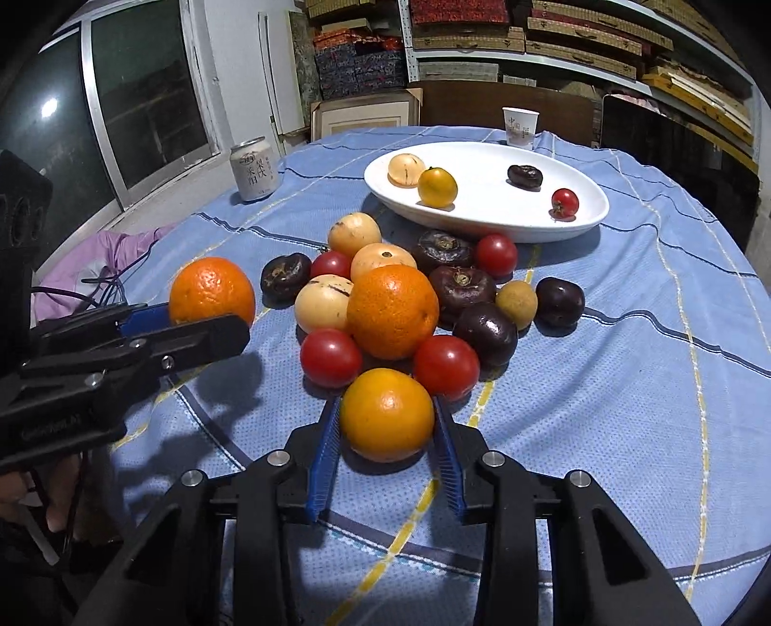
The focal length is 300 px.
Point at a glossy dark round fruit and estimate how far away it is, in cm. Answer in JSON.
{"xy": [560, 298], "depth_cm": 14.8}
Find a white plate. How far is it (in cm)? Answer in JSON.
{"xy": [488, 205], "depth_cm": 26.5}
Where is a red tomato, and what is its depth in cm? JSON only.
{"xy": [445, 361], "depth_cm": 12.4}
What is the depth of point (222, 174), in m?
1.149
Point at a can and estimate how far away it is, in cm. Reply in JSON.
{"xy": [253, 159], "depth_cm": 33.3}
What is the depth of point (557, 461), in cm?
10.6
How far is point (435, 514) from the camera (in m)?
0.098
